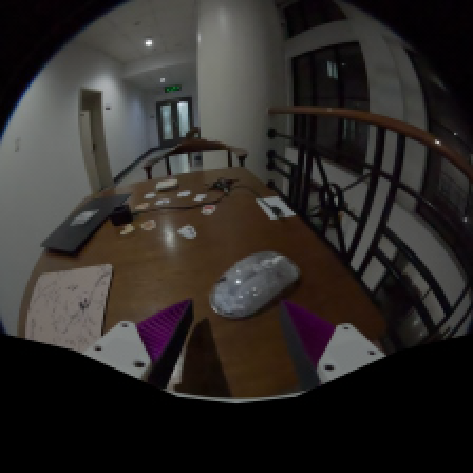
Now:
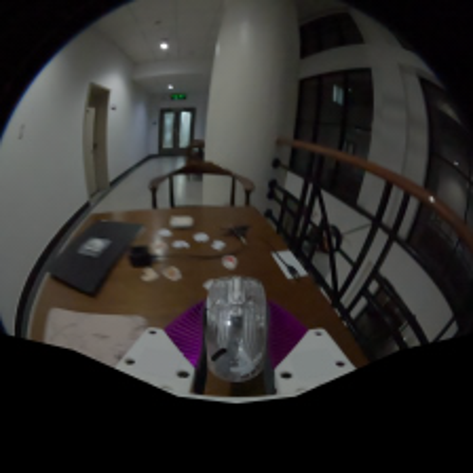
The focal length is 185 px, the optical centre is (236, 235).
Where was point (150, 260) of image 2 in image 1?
[132, 218]
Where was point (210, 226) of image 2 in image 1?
[194, 184]
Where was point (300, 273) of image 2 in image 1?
[286, 214]
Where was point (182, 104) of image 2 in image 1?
[177, 95]
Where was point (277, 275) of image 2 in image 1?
[260, 217]
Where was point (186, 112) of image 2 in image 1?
[183, 103]
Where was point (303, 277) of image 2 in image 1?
[288, 218]
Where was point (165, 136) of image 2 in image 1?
[165, 128]
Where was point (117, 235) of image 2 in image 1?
[105, 204]
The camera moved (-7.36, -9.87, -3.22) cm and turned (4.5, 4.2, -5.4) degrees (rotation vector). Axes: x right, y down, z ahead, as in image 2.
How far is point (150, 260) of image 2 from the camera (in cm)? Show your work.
Same point in image 1: (132, 218)
Lens distortion: too large to triangulate
Estimated depth ≈ 41.1 cm
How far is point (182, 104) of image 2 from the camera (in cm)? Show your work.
Same point in image 1: (177, 95)
Lens distortion: too large to triangulate
Estimated depth ≈ 521.1 cm
